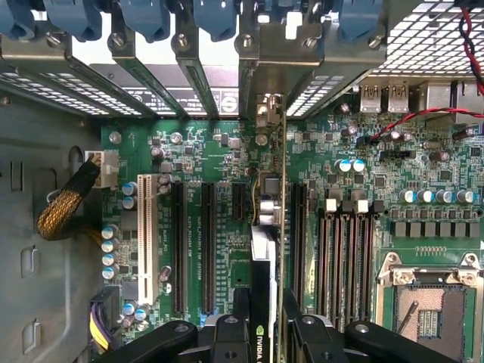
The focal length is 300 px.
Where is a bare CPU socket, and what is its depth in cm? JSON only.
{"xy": [427, 307], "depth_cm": 20.9}
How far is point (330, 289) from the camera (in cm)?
20.9
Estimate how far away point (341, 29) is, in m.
0.088
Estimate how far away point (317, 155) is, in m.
0.206
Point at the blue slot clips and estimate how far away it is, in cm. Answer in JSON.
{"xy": [219, 14], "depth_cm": 8.2}
